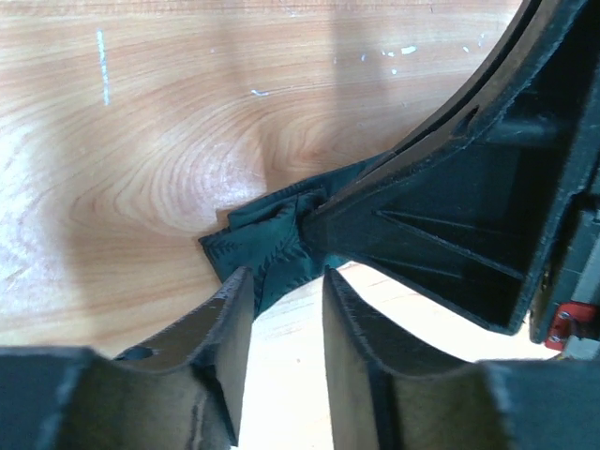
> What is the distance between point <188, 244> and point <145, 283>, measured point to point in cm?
2.1
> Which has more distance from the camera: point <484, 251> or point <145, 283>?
point <145, 283>
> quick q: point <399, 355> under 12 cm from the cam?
yes
